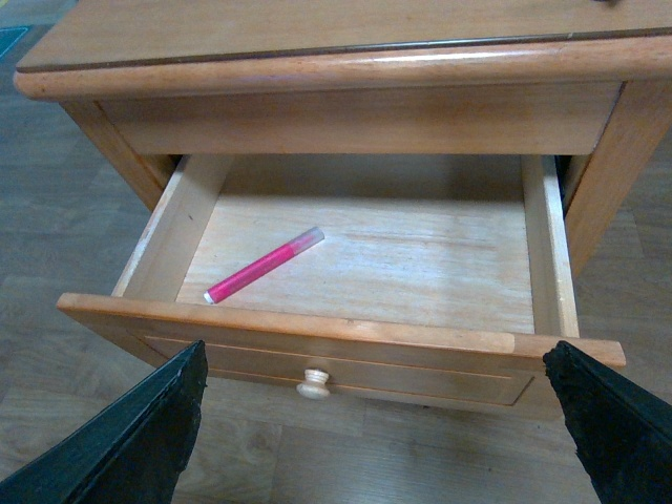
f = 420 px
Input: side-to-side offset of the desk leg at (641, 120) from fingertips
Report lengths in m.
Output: 0.180 meters right.
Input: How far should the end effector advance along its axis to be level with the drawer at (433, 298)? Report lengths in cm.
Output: Around 22.6 centimeters.
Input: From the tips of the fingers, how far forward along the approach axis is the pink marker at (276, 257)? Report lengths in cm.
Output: Around 28.0 centimeters.
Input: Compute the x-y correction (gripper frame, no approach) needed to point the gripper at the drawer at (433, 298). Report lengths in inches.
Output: 3.0 inches right; 5.8 inches down.
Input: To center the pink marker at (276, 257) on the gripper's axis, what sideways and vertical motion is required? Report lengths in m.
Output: 0.068 meters left; 0.137 meters down.
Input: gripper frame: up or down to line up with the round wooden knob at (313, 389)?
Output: Down.
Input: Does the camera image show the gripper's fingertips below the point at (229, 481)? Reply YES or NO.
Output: NO.
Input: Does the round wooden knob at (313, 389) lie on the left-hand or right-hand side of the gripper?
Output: Left.
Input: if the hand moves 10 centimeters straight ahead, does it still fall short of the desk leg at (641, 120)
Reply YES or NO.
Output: YES.
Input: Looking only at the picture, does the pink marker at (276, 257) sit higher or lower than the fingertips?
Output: Higher.
